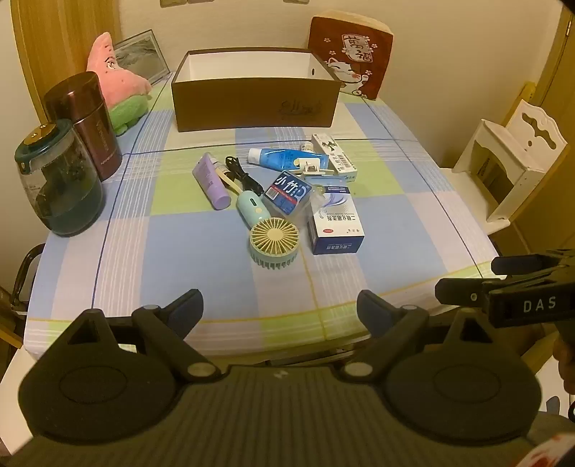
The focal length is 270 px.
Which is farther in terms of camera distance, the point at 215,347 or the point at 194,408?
the point at 215,347

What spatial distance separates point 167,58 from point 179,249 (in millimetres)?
721

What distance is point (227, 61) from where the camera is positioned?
61.6 centimetres

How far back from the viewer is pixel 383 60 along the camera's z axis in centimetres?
59.3

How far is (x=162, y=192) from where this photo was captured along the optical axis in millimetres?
415

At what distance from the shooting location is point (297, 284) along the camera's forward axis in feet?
1.098

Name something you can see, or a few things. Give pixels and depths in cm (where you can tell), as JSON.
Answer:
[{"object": "black cable", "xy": [242, 174]}, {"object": "purple bottle", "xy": [212, 179], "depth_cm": 40.2}, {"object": "open brown box", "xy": [254, 104], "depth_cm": 50.1}, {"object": "long white box", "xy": [334, 155], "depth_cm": 47.3}, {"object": "glass jar", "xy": [59, 179]}, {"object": "green hand fan", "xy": [268, 235], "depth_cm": 33.7}]

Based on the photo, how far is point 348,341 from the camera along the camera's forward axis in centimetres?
29.4

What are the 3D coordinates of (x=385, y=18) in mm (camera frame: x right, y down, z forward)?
(376, -751, 683)

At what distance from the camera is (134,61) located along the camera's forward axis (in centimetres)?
57.0

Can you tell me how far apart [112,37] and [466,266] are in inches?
40.06

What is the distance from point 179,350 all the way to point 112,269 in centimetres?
32.3

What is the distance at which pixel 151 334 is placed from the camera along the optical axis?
7.4 cm

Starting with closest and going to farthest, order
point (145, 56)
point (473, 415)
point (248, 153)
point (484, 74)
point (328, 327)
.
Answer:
point (473, 415) → point (328, 327) → point (248, 153) → point (145, 56) → point (484, 74)

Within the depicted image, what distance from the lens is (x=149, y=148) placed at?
0.487m

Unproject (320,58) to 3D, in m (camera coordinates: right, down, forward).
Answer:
(0.104, -0.437, 0.588)

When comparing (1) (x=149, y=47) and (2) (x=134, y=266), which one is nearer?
(2) (x=134, y=266)

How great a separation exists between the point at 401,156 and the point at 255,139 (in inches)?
12.68
